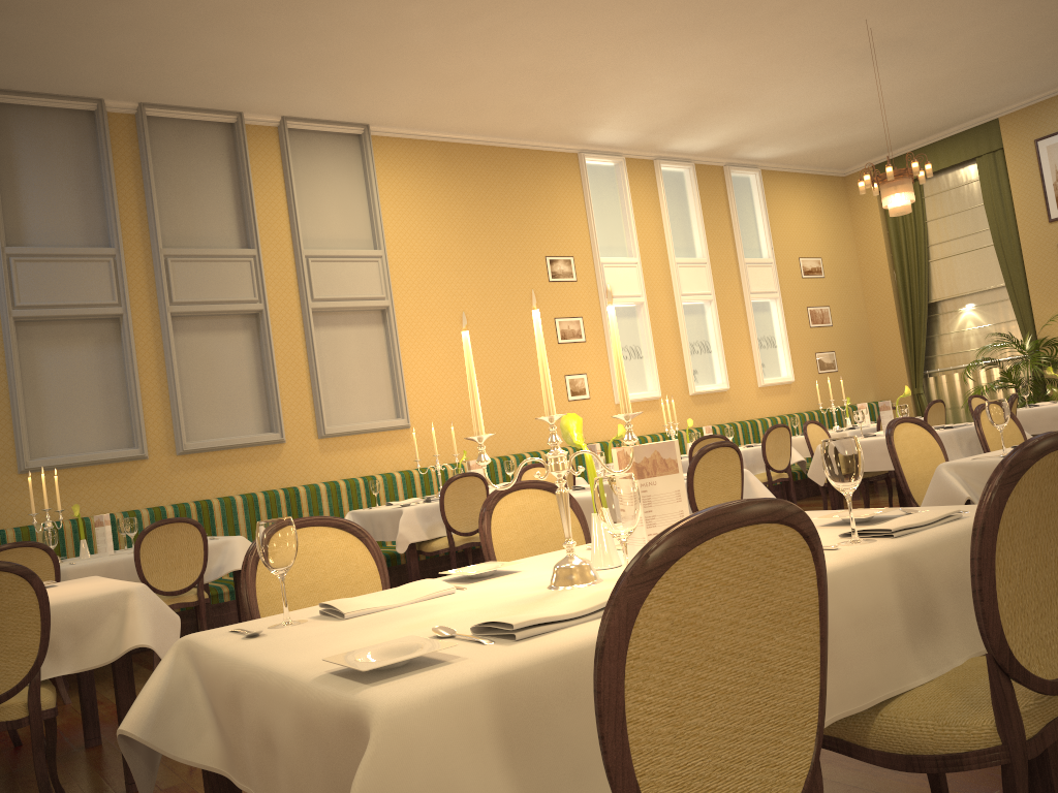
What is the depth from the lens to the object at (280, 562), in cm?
198.5
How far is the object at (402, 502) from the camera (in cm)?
769.4
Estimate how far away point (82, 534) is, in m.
6.11
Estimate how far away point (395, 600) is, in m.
2.04
